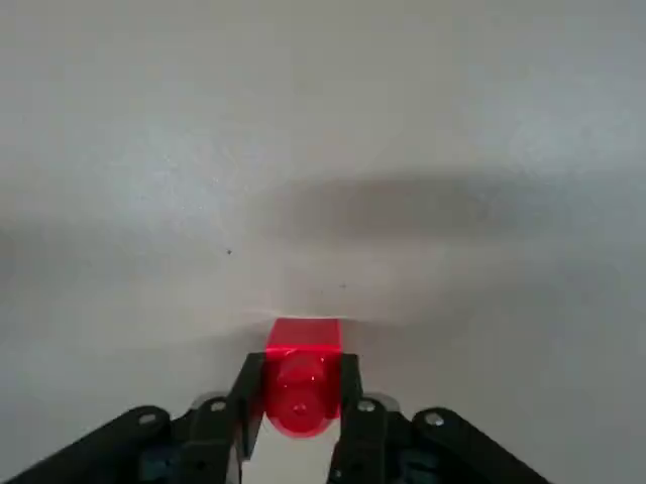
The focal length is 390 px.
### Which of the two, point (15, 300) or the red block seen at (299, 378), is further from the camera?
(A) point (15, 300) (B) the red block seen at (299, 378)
(A)

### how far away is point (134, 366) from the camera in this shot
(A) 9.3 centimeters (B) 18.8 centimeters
(B)

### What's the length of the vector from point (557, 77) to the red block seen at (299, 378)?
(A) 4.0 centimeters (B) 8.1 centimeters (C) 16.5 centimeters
(C)

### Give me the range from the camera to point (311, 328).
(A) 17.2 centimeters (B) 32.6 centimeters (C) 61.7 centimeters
(A)

